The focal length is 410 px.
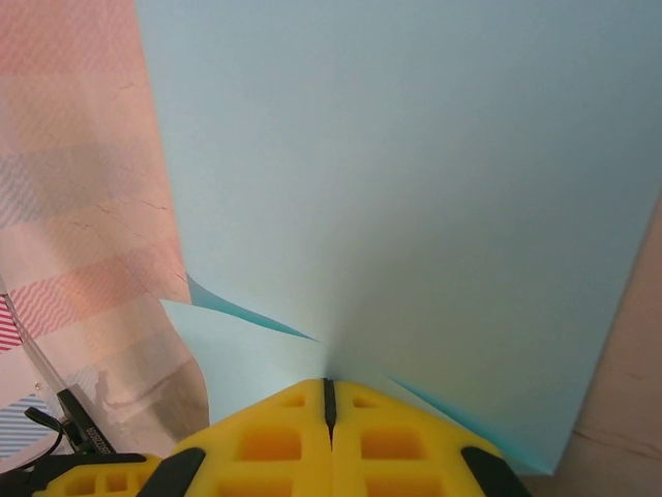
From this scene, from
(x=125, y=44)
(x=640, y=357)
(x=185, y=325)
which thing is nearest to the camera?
(x=640, y=357)

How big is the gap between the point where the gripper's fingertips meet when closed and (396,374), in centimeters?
2.1

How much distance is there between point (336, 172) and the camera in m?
0.072

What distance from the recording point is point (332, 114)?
68mm

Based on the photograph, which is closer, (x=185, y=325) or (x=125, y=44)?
(x=125, y=44)

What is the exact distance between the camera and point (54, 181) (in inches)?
7.52

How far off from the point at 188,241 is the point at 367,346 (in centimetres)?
6.5

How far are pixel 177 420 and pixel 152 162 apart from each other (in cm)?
12.8

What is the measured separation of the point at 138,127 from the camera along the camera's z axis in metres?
0.116

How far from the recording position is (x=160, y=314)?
15.5 centimetres

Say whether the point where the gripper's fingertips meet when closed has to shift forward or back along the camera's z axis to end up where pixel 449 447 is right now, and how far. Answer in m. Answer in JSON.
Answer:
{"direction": "back", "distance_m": 0.030}

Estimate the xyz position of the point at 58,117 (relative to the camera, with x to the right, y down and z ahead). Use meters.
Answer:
(-0.105, -0.052, 0.158)

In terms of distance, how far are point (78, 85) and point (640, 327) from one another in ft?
0.531

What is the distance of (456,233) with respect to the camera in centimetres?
6.0

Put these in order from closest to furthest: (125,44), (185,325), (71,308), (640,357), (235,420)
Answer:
(640,357)
(235,420)
(125,44)
(185,325)
(71,308)

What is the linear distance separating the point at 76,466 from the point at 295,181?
0.156 meters

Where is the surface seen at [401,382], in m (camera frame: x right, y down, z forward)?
(0.015, 0.026, 0.079)

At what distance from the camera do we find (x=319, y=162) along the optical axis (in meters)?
0.074

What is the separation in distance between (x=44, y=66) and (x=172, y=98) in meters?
0.088

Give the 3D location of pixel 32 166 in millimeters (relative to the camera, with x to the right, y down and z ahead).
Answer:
(-152, -43, 209)

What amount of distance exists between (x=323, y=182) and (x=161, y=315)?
0.354 feet

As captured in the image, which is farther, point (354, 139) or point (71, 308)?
point (71, 308)

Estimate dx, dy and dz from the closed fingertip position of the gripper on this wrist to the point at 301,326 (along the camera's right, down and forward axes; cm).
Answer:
(-0.7, -1.7, 0.2)

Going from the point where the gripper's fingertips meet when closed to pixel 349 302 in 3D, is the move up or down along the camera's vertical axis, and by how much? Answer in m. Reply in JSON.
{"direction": "up", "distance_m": 0.025}

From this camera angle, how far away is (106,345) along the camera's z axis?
0.765 feet

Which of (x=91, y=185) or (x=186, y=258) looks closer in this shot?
(x=186, y=258)

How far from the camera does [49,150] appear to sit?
0.593 ft
